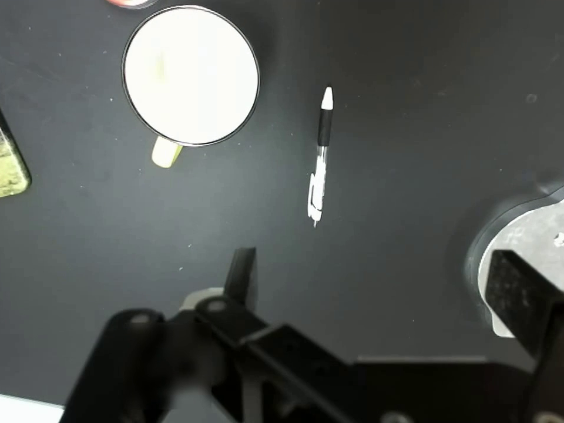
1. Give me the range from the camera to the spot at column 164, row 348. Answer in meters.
About 0.107 meters.
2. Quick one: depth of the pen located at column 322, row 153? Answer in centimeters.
About 42.1 centimeters from the camera.
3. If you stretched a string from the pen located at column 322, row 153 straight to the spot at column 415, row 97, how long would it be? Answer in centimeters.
Just about 10.3 centimeters.
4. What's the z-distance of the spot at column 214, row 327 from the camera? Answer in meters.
Looks like 0.107 meters.
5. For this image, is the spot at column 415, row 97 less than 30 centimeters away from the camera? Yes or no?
No.
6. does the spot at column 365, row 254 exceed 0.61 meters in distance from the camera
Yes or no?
No.
